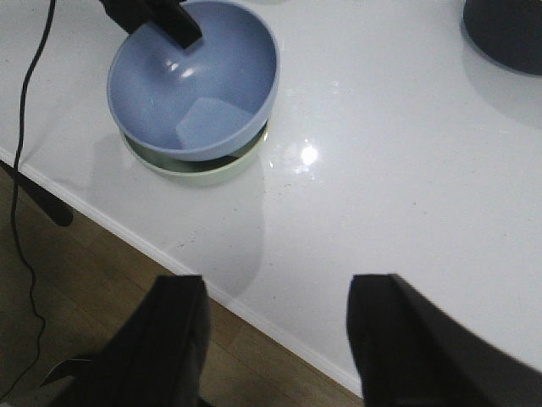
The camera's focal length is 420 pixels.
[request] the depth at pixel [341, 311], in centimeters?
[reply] about 34.6 cm
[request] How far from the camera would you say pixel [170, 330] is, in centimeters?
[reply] about 8.3 cm
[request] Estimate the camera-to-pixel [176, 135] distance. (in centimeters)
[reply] about 41.3 cm
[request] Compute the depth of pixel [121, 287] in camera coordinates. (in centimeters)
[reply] about 110.9 cm
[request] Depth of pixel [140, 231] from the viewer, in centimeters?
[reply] about 38.2 cm
